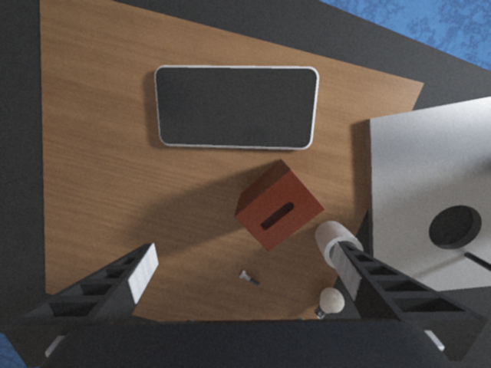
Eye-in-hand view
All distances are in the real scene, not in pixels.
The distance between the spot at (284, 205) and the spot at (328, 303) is 150 mm.
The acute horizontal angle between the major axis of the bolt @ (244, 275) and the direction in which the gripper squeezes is 35 degrees.
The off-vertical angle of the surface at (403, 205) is 90 degrees.
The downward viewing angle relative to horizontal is 75 degrees.
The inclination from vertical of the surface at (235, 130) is 90 degrees.
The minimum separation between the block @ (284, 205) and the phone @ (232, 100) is 10 mm.
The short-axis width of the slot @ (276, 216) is 8 mm.
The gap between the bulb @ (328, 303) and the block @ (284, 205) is 114 mm.
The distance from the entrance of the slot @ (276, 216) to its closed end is 7 mm.
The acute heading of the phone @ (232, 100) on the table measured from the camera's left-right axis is 1 degree.
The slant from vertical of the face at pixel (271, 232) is 89 degrees.
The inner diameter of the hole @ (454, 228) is 53 mm.
